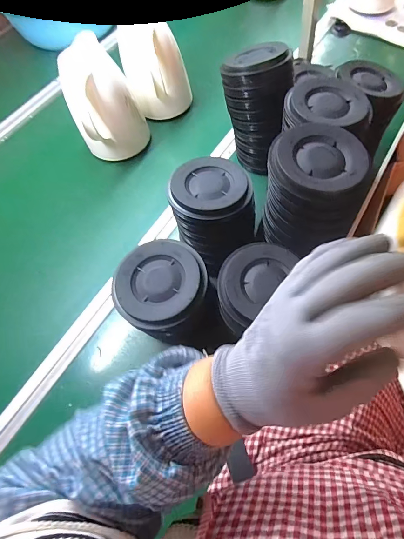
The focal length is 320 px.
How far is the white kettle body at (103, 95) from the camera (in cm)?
64.2
